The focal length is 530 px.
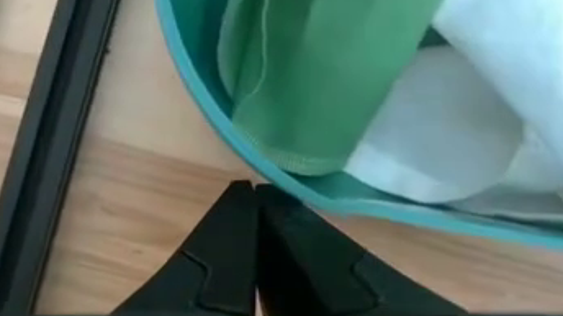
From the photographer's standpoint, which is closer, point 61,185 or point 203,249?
point 203,249

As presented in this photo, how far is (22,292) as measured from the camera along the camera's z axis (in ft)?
0.61

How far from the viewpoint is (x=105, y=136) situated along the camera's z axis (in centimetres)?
21.2

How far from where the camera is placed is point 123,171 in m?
0.21

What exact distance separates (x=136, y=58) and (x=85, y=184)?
0.186ft

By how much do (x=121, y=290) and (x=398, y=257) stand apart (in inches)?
4.49

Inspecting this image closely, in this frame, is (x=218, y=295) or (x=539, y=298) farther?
(x=539, y=298)

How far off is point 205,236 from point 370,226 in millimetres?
161

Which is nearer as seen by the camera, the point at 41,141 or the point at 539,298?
the point at 41,141

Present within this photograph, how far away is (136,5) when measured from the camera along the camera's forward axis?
8.65 inches

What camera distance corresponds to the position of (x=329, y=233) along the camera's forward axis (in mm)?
83

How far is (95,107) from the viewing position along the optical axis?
21.2cm

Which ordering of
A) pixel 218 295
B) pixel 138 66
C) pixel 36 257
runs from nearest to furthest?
pixel 218 295 < pixel 36 257 < pixel 138 66

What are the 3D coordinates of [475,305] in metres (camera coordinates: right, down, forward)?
(0.079, 0.060, 0.237)

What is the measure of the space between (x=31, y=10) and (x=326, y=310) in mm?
195

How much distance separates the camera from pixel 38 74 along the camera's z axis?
195 mm

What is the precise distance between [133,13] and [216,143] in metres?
0.07

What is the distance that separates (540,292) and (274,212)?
0.19 meters

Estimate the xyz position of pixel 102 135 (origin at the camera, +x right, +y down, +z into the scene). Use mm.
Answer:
(-74, -9, 211)

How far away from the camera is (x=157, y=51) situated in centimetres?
21.9

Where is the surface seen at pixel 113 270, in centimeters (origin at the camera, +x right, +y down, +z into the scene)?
(-6.7, 4.5, 20.7)

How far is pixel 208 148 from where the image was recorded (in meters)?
0.22

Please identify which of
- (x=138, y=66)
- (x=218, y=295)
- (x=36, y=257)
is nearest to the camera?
(x=218, y=295)
